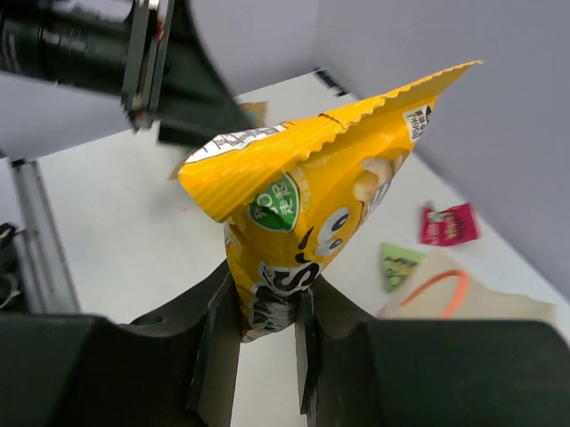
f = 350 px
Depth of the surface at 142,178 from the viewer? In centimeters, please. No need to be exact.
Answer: 67 centimeters
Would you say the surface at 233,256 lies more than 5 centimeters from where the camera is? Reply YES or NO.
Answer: YES
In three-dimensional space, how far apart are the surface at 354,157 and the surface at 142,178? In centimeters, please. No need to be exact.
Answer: 67 centimeters
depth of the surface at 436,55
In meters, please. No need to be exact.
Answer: 0.63 meters
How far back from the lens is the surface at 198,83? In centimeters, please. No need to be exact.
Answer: 25 centimeters
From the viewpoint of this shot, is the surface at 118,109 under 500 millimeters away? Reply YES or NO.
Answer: NO
